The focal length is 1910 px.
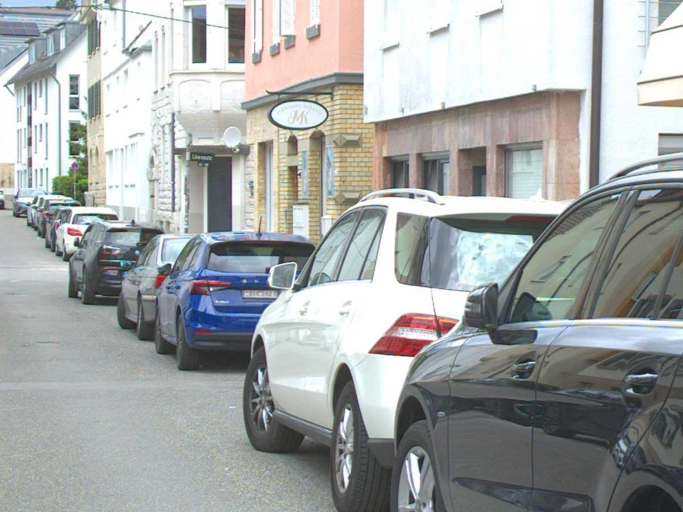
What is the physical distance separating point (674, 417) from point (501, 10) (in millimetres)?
16993

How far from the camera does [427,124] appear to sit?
25748 mm

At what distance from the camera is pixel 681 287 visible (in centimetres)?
554

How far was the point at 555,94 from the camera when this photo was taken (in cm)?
1998

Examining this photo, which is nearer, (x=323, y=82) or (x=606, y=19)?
(x=606, y=19)

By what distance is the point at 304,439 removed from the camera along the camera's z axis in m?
12.6

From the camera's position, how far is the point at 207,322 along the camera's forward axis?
19.5 meters

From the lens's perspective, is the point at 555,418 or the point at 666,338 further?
the point at 555,418

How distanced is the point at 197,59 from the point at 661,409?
161ft

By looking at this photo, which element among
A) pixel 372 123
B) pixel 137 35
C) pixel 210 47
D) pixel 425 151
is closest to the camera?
pixel 425 151

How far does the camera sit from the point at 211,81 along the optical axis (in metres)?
53.5

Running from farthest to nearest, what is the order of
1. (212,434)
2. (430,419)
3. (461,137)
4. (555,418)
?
(461,137) > (212,434) > (430,419) > (555,418)

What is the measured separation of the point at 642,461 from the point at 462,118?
1880 cm

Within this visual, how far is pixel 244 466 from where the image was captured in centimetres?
1224

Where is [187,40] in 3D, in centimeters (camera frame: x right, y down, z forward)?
(-490, -680, 6071)

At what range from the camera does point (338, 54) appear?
1277 inches

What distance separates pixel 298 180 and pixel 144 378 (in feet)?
61.8

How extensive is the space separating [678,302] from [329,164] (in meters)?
28.4

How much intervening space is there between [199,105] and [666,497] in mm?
49183

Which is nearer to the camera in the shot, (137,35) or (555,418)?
(555,418)

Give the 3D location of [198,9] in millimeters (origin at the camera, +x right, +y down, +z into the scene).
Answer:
(-4002, -6869, 53527)

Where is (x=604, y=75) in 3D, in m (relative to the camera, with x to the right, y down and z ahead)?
(2.69, -1.83, 19.44)

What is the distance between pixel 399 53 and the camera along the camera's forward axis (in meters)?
27.1
